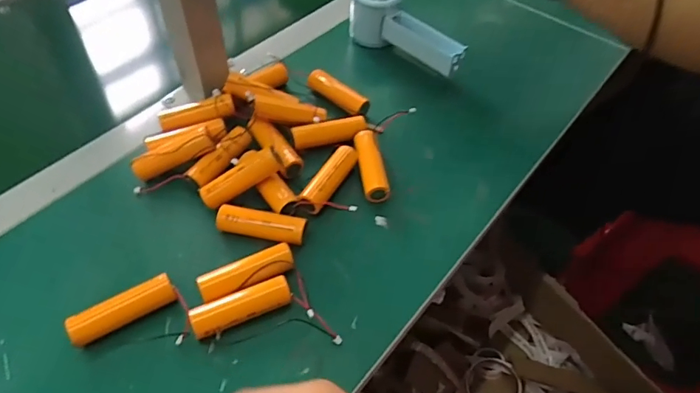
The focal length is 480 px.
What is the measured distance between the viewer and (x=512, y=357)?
33.57 inches

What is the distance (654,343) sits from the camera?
109.5 centimetres

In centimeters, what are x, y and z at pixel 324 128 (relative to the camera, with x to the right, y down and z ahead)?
(-2.4, -6.4, 45.0)

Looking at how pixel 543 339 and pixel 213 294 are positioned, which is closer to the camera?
pixel 213 294

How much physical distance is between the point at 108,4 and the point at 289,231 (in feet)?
4.68

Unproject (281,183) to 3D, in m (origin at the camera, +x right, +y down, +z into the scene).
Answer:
(-0.060, -0.011, 0.417)

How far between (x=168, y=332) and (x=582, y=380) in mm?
745

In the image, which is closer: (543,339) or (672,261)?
(543,339)

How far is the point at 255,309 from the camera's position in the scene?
344mm

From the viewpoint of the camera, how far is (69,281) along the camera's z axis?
0.37 m

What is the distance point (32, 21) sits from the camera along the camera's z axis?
2.234ft

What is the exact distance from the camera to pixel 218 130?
439 mm

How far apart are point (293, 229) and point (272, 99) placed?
13.3 centimetres

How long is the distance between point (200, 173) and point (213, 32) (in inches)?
5.40

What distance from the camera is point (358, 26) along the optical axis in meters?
0.57

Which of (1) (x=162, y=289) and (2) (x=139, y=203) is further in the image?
(2) (x=139, y=203)

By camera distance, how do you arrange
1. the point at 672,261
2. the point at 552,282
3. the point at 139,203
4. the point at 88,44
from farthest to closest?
the point at 88,44, the point at 672,261, the point at 552,282, the point at 139,203

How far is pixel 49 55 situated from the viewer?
717 millimetres

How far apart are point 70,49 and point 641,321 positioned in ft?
4.29

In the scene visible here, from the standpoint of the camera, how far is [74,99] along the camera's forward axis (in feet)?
2.50

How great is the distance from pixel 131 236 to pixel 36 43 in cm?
48.8

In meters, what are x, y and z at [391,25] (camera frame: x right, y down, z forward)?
(0.047, -0.193, 0.543)

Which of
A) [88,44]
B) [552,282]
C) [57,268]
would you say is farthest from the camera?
[88,44]
